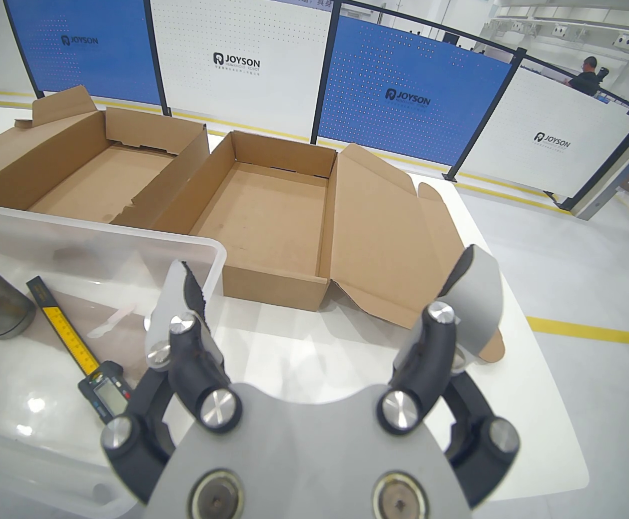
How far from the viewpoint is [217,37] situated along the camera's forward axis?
5.718 feet

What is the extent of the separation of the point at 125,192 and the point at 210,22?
7.303 feet

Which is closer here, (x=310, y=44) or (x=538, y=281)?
(x=538, y=281)

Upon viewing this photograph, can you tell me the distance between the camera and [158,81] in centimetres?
202.0

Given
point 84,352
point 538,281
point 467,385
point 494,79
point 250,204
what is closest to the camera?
point 467,385

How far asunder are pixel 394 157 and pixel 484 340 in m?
2.61

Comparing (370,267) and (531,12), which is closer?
(370,267)

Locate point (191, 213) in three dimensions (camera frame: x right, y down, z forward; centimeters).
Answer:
(-18.6, -7.0, 35.7)

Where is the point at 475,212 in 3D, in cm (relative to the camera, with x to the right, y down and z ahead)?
(134.0, -38.5, 193.9)

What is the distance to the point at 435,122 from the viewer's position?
2049 mm

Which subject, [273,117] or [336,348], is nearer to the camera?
[336,348]

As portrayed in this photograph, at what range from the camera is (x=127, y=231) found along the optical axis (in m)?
0.22

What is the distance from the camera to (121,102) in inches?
85.52

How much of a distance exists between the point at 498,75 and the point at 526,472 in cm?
253.8

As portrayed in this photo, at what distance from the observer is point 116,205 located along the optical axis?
362 millimetres

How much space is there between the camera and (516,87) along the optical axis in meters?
1.73

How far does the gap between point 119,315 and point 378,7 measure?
244.1 cm

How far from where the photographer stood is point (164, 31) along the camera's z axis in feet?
5.66

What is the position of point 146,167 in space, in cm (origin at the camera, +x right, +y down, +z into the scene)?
(-32.0, -17.5, 43.3)

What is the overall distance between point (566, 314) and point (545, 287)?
0.20 metres

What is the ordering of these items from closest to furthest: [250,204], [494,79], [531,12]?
[250,204] < [494,79] < [531,12]

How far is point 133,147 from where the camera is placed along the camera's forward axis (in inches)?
18.33

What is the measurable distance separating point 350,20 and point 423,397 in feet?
7.81
